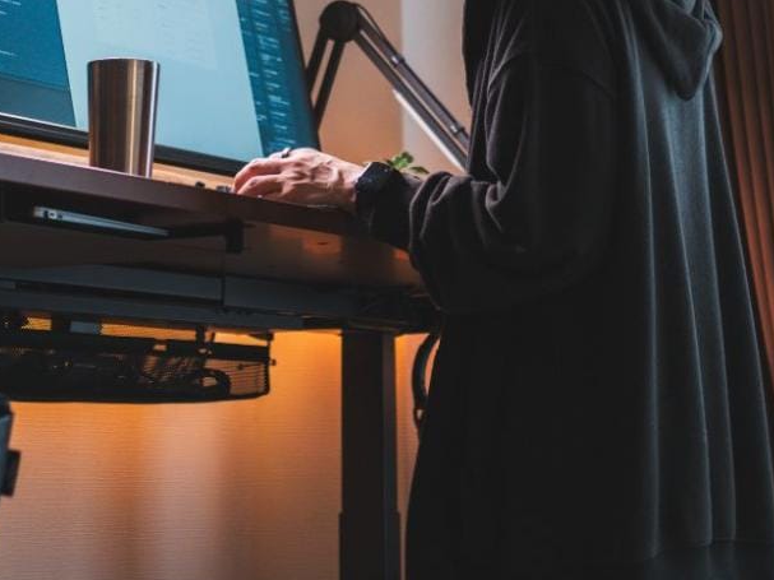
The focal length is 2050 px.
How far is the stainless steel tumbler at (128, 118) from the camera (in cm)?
251.8
